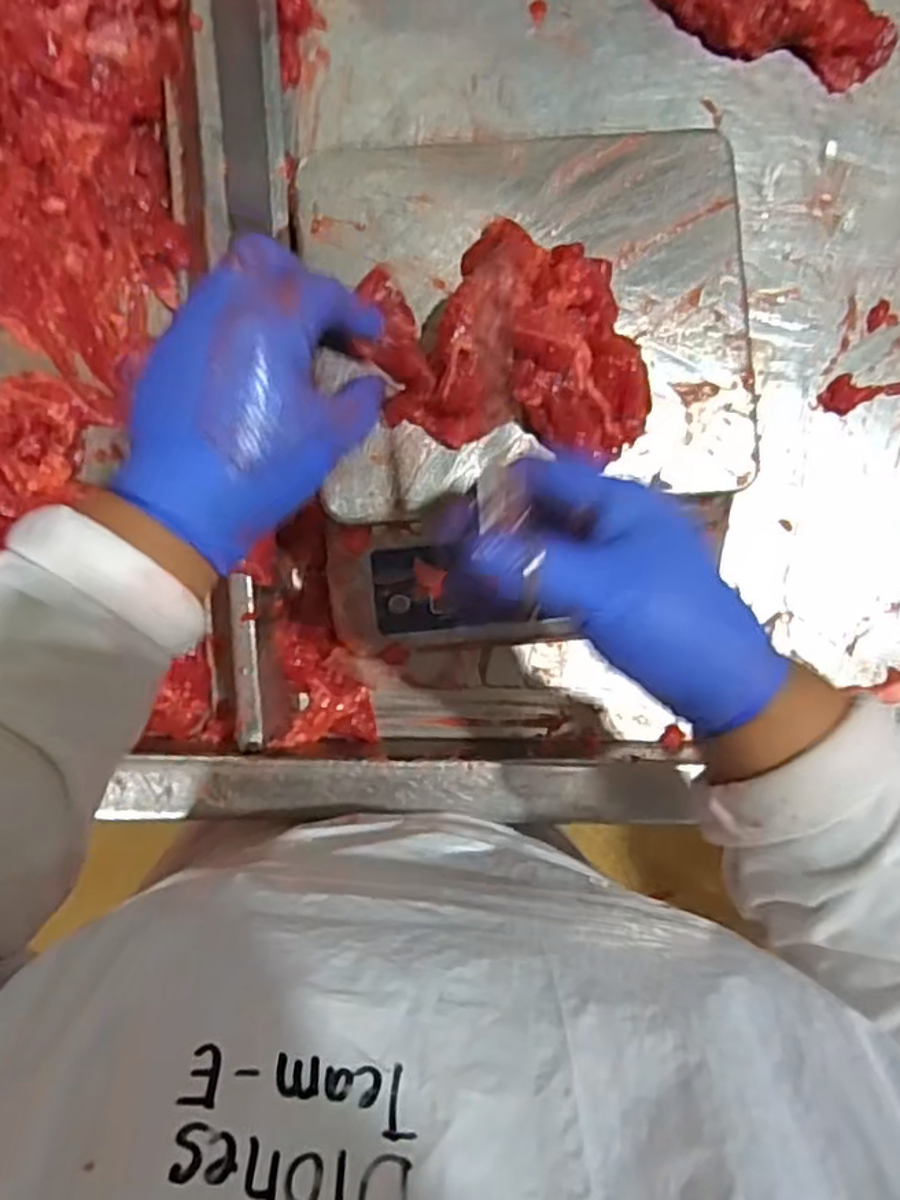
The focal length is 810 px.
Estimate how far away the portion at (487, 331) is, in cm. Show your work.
Edges: (358, 353), (642, 355)
Actual span ≈ 13.6 cm
Apparent span = √((642 - 358)² + (355 - 353)²) = 284 px
Distance = focal length · actual span / apparent span = 810 · 13.6 / 284 = 38.8 cm
